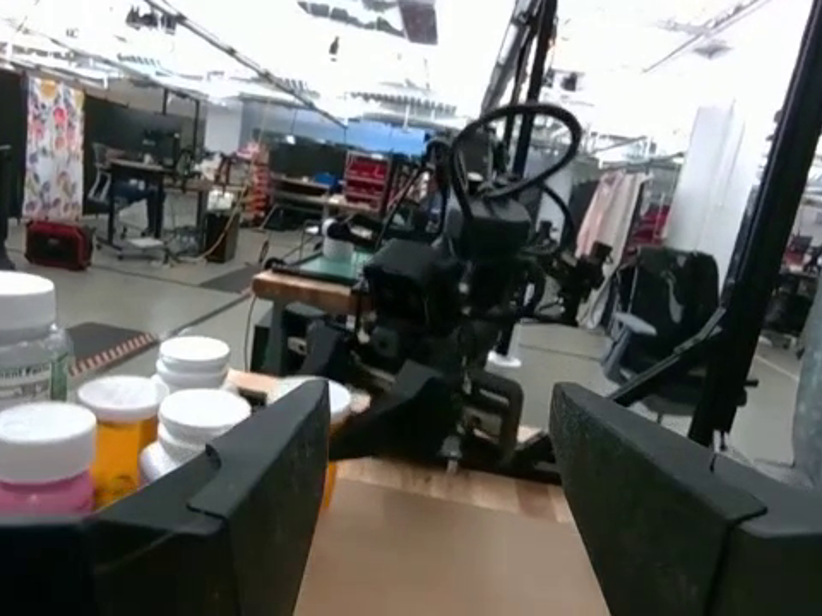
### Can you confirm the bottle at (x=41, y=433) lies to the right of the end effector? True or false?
False

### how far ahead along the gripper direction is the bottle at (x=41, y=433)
Close to 89 millimetres.

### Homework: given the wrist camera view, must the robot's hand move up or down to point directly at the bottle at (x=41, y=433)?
Move down in the image.

